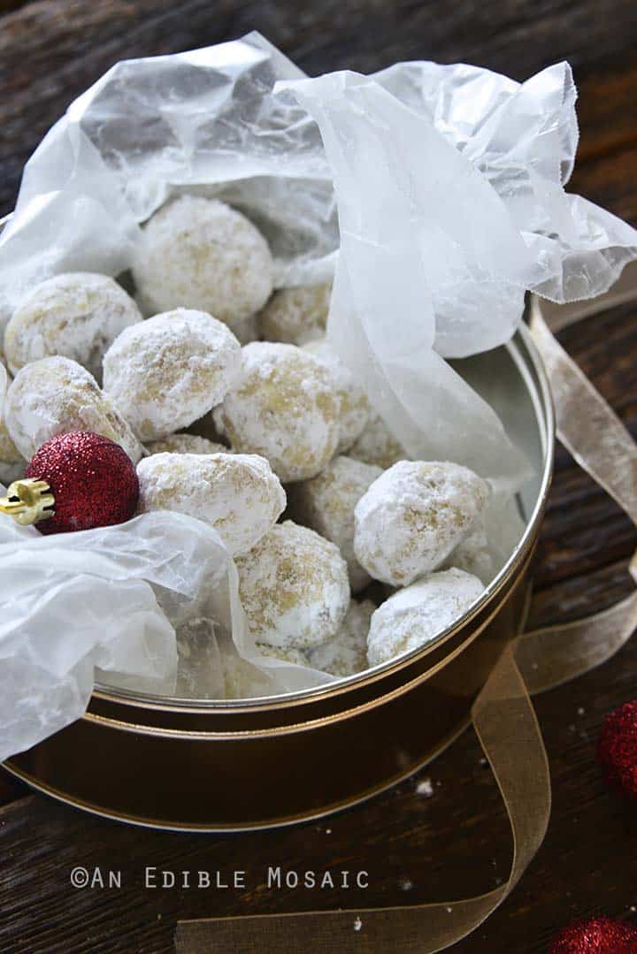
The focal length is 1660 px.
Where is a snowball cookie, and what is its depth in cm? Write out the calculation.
Location: (216, 493)
Endpoints: (137, 472), (283, 510)
Size in the image = sqrt((283 - 137)^2 + (510 - 472)^2) = 151 px
Physical size: about 3.8 cm
Depth = focal length * physical size / size in the image = 1660 * 3.8 / 151 = 41.8 cm
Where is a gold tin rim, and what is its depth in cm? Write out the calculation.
Location: (420, 652)
Endpoints: (211, 733), (554, 438)
Size in the image = sqrt((554 - 211)^2 + (733 - 438)^2) = 452 px
Physical size: about 11.4 cm
Depth = focal length * physical size / size in the image = 1660 * 11.4 / 452 = 41.9 cm
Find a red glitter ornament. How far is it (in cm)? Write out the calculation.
Location: (85, 482)
Endpoints: (41, 446), (130, 517)
Size in the image = sqrt((130 - 41)^2 + (517 - 446)^2) = 114 px
Physical size: about 2.8 cm
Depth = focal length * physical size / size in the image = 1660 * 2.8 / 114 = 40.8 cm
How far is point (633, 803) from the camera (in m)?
0.466
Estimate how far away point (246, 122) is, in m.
0.510
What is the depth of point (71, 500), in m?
0.410
